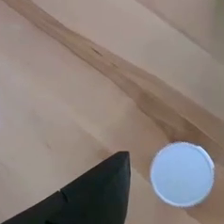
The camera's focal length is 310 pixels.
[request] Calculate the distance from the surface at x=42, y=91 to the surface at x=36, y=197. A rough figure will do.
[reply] ~65 millimetres
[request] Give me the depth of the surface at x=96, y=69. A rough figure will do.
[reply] ~203 millimetres
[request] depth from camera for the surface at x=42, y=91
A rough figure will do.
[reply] ~207 millimetres
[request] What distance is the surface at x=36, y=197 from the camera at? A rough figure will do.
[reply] ~193 millimetres
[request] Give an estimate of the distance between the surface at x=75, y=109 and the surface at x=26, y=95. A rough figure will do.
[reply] ~33 millimetres
